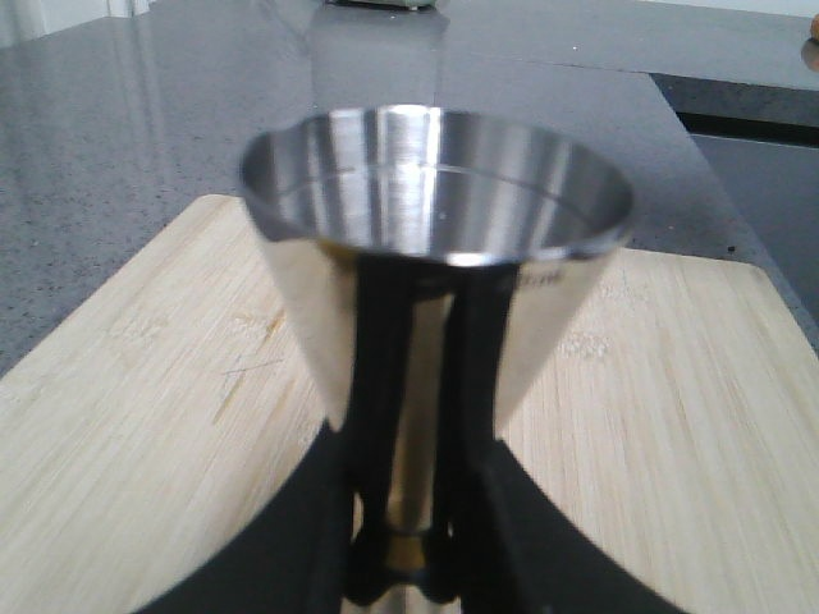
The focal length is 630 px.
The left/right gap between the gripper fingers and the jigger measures 5 mm to the right.
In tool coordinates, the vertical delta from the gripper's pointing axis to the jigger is 42 mm up.
